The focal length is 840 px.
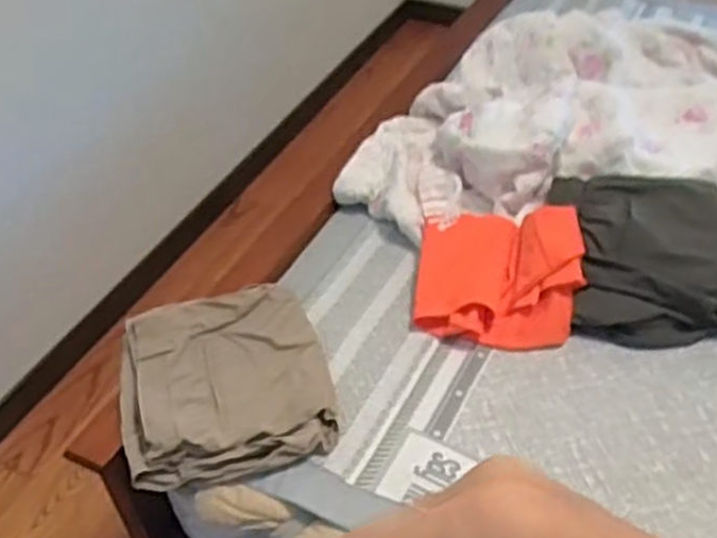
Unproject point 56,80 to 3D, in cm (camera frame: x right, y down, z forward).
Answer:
(-71.7, -44.9, 204.6)

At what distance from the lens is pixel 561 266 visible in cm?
119.1

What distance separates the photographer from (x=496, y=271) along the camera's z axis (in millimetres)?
1225

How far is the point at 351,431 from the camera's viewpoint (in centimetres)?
108.7

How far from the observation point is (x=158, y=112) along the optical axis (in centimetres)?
230.4

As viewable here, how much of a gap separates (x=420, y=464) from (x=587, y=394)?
25.8 cm

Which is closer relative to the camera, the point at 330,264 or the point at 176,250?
the point at 330,264

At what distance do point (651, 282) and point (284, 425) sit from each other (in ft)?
1.82

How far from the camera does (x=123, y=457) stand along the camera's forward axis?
1.06 meters

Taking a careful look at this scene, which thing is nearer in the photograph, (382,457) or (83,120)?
(382,457)

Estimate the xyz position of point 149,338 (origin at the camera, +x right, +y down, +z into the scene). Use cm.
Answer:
(-28.1, 9.3, 114.9)

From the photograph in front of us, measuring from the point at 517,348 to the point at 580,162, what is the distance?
38.8cm

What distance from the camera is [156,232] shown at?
2.20 meters

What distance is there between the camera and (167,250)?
7.222 feet

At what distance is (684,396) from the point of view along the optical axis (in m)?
1.12

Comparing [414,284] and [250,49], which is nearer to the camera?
[414,284]

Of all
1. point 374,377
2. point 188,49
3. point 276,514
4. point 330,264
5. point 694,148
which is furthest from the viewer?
point 188,49

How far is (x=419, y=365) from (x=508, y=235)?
9.93 inches

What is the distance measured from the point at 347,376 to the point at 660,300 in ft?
1.50

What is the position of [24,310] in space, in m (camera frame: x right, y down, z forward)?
(-0.762, 0.096, 1.969)

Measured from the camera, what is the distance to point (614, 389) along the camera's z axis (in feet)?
3.71

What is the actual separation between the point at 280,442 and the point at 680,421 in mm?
522

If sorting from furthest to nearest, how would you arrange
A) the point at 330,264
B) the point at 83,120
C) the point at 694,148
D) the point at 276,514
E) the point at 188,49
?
the point at 188,49 → the point at 83,120 → the point at 694,148 → the point at 330,264 → the point at 276,514
